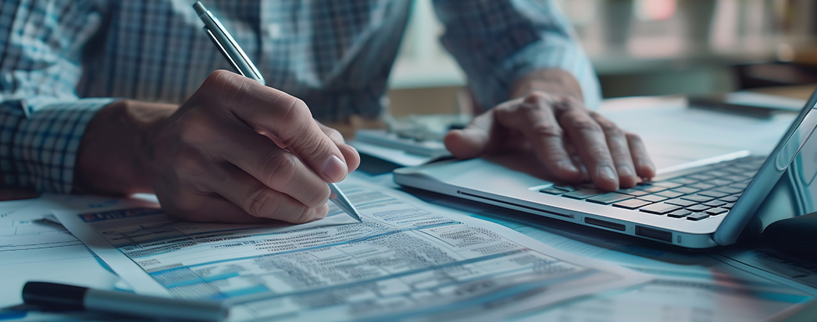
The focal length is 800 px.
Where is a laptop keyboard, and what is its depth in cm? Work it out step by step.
Position in the image: (676, 191)
Endpoints: (539, 191), (748, 182)
Apparent size = √((748 - 539)² + (191 - 182)²) = 209 px
Actual size ≈ 19.0 cm
Depth = focal length · actual size / apparent size = 800 · 19.0 / 209 = 72.7 cm
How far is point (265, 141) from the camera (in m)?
0.684
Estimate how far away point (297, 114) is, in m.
0.665
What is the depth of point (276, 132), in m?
0.674
